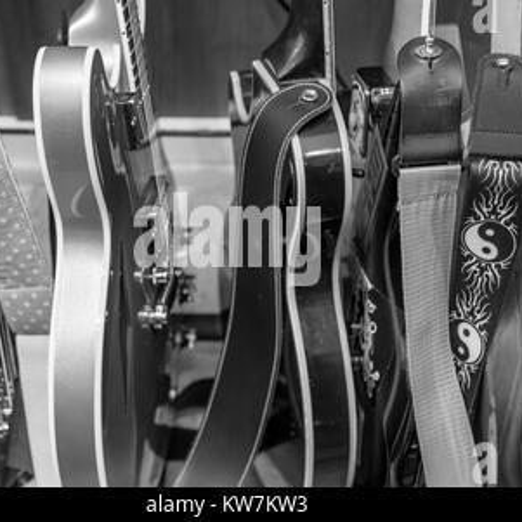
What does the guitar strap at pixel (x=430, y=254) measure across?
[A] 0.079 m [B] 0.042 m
B
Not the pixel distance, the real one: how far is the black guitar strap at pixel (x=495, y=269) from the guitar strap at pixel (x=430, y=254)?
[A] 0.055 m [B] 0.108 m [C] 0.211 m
A
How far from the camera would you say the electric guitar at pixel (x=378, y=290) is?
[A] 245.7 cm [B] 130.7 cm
B
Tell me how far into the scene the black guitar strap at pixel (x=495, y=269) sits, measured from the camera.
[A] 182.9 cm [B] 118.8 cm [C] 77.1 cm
B
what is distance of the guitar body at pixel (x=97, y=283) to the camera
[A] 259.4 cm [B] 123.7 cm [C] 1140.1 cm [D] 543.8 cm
B
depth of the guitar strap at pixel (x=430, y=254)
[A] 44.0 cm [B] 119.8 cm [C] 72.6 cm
B
